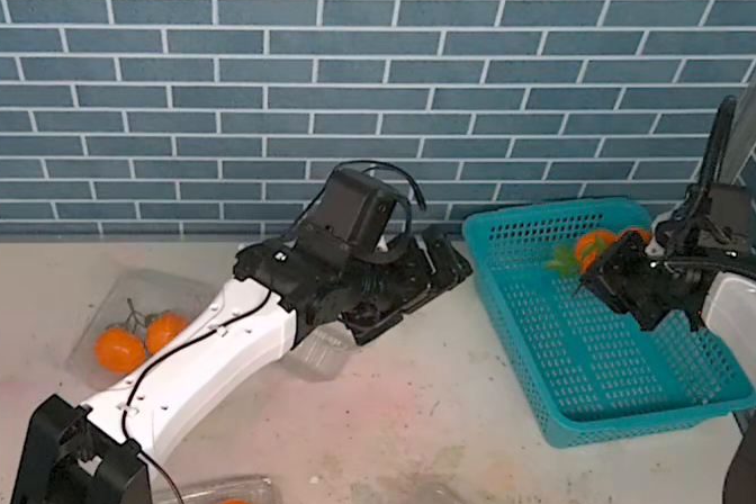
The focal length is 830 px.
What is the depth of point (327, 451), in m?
1.015
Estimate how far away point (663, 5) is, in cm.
98.4
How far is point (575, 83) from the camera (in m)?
1.073
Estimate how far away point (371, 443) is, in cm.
102.2
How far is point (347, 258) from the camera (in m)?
0.705
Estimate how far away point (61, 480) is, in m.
0.601
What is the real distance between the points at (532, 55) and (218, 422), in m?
0.607
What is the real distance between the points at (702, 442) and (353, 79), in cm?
62.7
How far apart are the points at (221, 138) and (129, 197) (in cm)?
18.0
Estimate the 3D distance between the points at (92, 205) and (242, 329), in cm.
66.3
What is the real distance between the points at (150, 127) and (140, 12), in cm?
16.9
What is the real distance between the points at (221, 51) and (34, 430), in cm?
62.8
